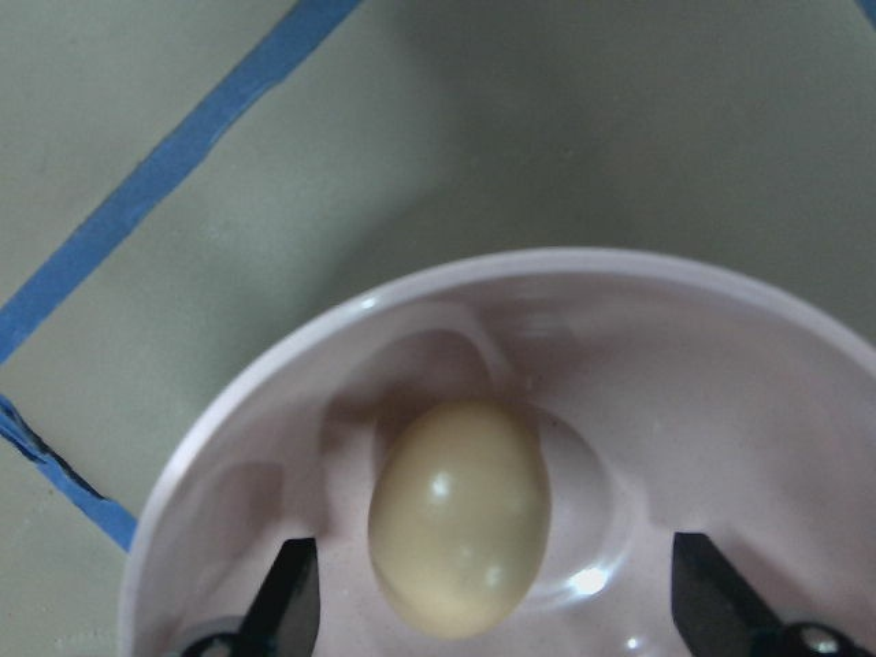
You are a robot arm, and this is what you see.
Prompt: If air were blown at the bowl at x=694, y=400 from the photo's middle outward, which way would the bowl at x=694, y=400 be pushed, left or right?
Response: right

Prompt: Would lifting the bowl at x=694, y=400 straight up in the picture leave it on the right side of the image?
Response: yes

